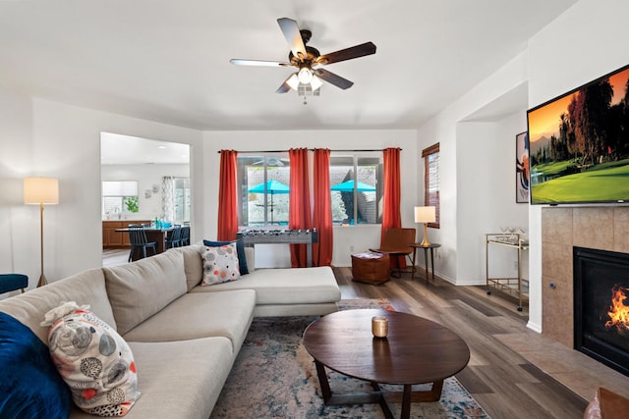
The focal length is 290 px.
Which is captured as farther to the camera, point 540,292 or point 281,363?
point 540,292

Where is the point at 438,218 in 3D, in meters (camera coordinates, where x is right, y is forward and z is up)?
(2.07, 4.89, -0.15)

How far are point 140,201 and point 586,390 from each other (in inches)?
404

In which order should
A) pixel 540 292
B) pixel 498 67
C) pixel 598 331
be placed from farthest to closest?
pixel 498 67, pixel 540 292, pixel 598 331

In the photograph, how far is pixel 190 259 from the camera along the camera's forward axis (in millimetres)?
2814

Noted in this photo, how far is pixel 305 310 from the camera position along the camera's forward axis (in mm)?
2750

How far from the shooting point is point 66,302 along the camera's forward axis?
1.31 meters

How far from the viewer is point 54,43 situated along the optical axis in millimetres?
2648

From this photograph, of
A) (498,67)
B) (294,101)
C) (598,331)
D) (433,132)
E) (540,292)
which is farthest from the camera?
(433,132)

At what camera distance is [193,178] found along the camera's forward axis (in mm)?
5477

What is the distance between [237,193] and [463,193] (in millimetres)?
3951

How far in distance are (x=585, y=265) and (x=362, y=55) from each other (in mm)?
2332

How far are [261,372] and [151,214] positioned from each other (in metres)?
8.50

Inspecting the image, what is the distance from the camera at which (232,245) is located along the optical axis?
3178mm

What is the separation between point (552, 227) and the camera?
2.50 m

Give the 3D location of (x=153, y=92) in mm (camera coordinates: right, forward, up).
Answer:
(-2060, 3762, 1499)

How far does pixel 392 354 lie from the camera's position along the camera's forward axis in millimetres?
1581

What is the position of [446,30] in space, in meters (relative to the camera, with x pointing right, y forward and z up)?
(1.13, 2.50, 1.53)

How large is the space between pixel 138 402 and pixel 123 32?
9.18 ft

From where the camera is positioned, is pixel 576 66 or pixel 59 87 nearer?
pixel 576 66

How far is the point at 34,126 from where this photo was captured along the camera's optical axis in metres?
4.00

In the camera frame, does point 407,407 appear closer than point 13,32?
Yes

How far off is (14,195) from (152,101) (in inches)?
83.2
